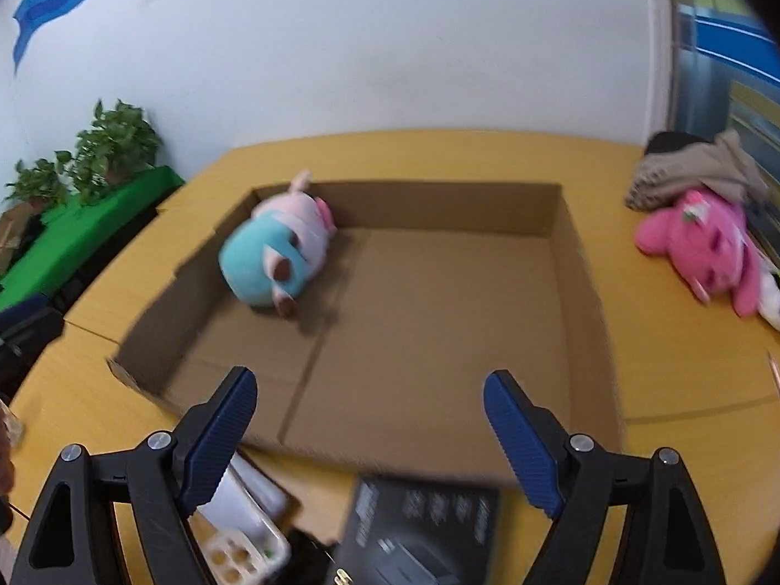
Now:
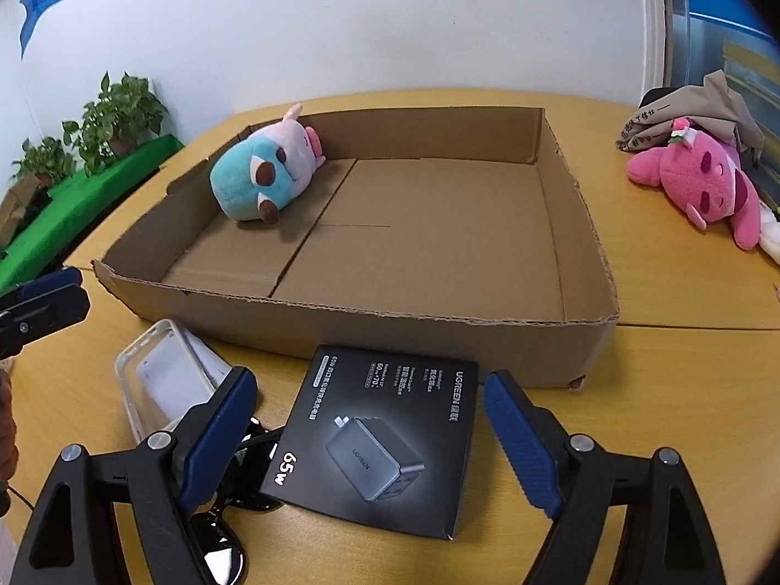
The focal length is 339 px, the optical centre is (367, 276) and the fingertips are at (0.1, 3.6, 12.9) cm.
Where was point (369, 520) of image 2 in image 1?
out of view
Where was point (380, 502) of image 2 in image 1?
out of view
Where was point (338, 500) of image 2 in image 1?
out of view
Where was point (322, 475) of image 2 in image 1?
out of view
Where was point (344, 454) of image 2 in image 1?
[391, 573]
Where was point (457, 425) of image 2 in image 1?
[483, 548]
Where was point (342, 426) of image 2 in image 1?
[389, 551]
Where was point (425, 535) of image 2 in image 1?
out of view
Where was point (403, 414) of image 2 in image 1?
[440, 541]
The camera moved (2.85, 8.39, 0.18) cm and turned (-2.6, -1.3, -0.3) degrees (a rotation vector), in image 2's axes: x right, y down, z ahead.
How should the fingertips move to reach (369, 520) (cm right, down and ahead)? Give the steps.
Match in image 1: out of view, so can't triangulate
Depth by eye ≈ 12.4 cm
Right of the camera ≈ 0.1 cm
Down from the camera ≈ 11.0 cm
Offset = (right, down, depth) − fingertips = (0.1, 11.0, 12.4) − (0.1, 3.6, 12.9) = (0.0, 7.4, -0.5) cm
Between the fingers? no
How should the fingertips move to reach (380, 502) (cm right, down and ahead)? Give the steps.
Match in image 1: out of view, so can't triangulate
Depth by eye ≈ 13.0 cm
Right of the camera ≈ 0.6 cm
Down from the camera ≈ 10.3 cm
Offset = (right, down, depth) − fingertips = (0.6, 10.3, 13.0) − (0.1, 3.6, 12.9) = (0.5, 6.7, 0.1) cm
Between the fingers? no
